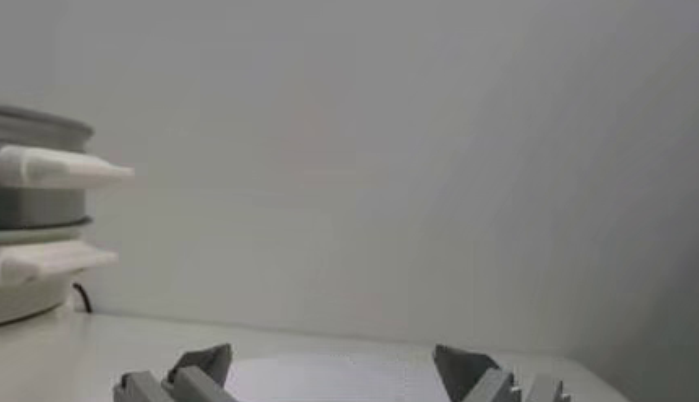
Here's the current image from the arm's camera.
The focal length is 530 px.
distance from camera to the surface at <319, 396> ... 454 mm
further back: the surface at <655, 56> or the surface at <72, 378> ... the surface at <655, 56>
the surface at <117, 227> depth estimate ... 679 mm
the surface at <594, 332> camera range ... 698 mm
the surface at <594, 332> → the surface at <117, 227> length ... 634 mm
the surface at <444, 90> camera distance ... 677 mm
